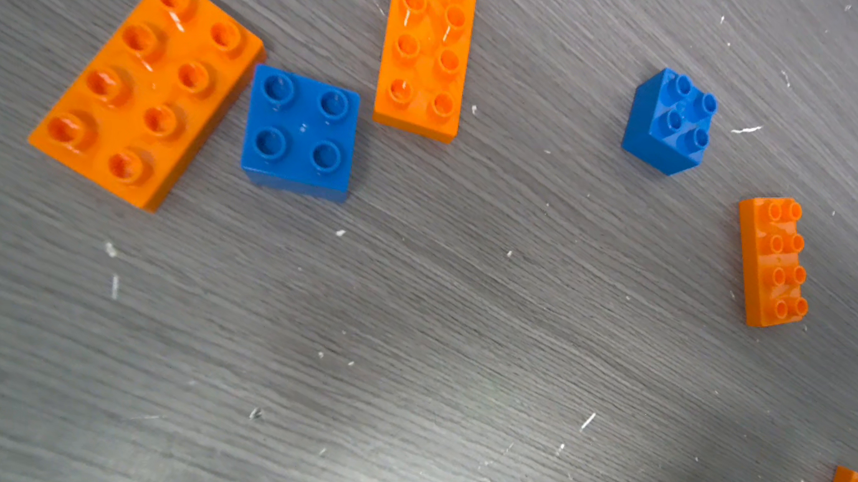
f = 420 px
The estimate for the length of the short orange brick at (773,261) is 61 mm.
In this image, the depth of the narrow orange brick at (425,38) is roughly 155 mm.
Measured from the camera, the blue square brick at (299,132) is 131 mm away.
